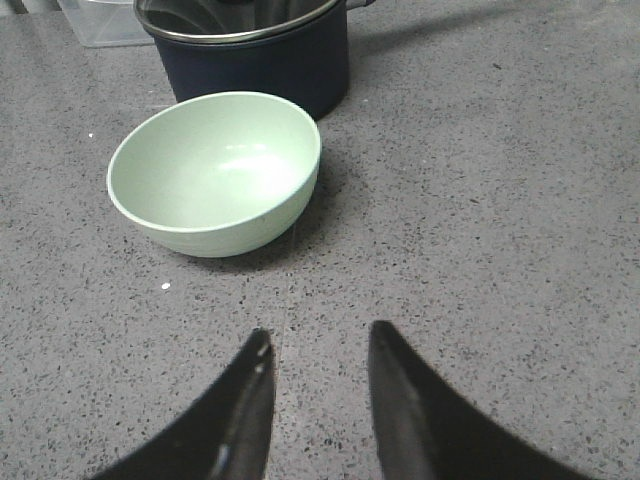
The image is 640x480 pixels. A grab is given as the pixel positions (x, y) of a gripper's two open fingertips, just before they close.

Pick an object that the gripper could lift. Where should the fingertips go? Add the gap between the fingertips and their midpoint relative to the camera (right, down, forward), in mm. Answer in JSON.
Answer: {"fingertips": [[263, 204], [355, 211]], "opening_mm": 60, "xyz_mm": [-5, -13, 310]}

